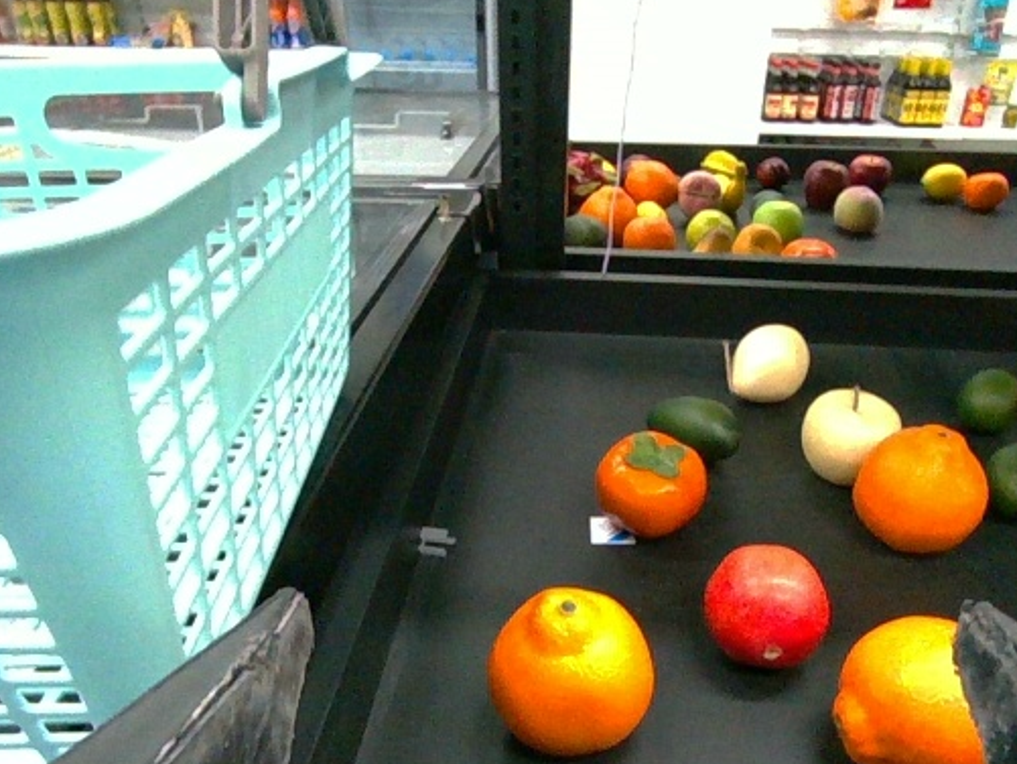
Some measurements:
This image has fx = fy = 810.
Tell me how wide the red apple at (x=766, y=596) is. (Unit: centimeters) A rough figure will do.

8 centimeters.

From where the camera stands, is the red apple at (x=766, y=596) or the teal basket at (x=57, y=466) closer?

The teal basket.

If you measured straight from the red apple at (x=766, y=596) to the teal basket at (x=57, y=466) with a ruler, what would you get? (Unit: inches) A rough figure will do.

17 inches.

